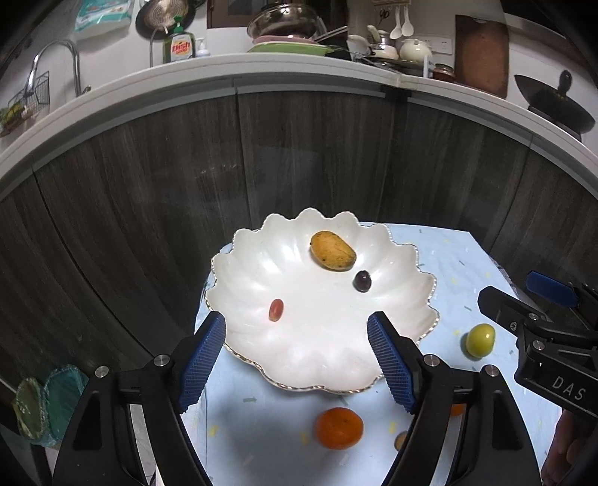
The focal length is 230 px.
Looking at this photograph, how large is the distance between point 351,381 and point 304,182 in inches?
16.72

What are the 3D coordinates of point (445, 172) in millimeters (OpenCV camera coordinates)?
(377, -205, 464)

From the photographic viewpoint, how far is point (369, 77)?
1.287 ft

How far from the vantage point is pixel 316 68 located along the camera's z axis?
33.1 cm

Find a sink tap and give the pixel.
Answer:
[76,68]

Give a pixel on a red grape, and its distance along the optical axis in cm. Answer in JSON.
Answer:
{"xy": [276, 309], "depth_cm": 28.2}

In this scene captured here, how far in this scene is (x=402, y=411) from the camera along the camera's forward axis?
0.635ft

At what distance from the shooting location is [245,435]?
178mm

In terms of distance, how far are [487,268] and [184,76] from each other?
64.0cm

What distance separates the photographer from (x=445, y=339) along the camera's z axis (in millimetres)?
257

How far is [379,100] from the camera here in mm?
469

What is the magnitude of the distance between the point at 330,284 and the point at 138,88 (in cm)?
42.1

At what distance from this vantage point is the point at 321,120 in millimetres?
432

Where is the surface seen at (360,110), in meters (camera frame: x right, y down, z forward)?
(0.155, -0.345, 0.462)

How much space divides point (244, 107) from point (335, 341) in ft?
1.30

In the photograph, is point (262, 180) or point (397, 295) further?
point (262, 180)

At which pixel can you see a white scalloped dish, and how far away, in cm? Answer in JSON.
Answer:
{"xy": [262, 269], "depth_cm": 33.8}

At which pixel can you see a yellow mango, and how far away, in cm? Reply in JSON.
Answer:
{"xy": [333, 251], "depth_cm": 33.7}

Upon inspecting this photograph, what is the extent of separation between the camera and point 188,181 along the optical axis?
0.36 m

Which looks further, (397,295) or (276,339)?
(397,295)

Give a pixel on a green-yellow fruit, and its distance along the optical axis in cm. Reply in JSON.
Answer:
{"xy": [480, 339], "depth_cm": 21.1}

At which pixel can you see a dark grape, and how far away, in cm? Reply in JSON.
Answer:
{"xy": [363, 281], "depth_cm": 31.4}

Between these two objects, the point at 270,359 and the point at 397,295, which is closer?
the point at 270,359
